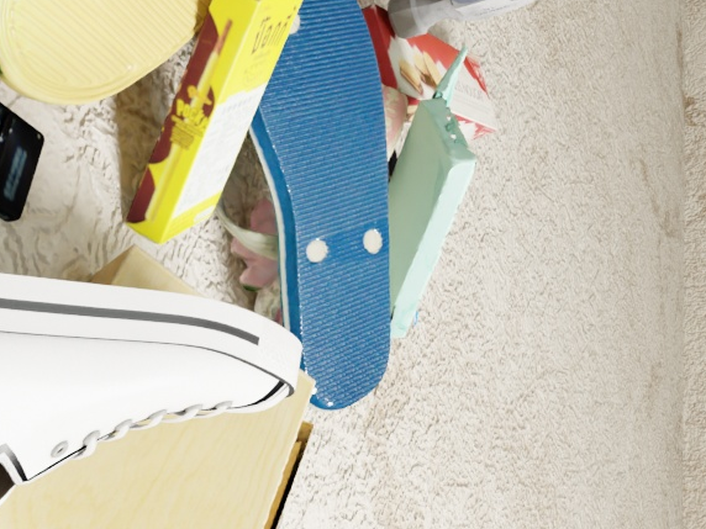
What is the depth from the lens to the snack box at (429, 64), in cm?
96.7
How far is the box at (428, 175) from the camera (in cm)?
82.2
